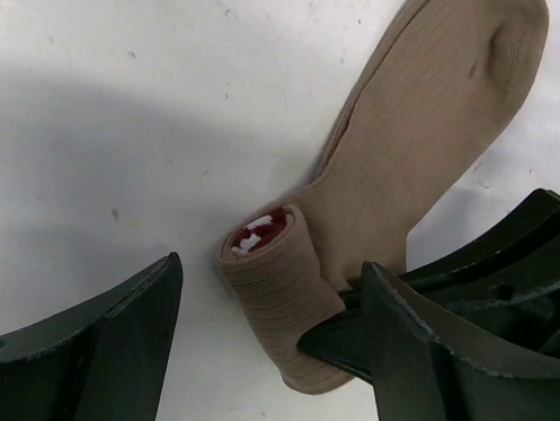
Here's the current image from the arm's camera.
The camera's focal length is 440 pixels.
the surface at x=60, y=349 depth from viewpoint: 7 cm.
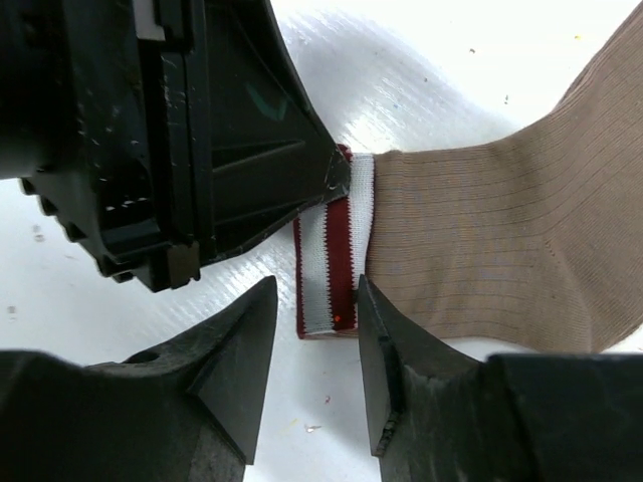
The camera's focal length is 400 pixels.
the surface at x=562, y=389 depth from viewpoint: 3 cm.
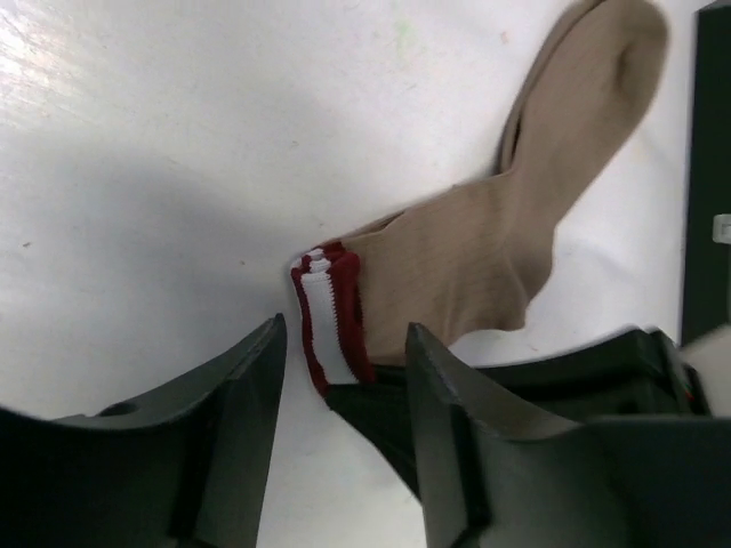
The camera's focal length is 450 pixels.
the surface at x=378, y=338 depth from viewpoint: 20 cm.
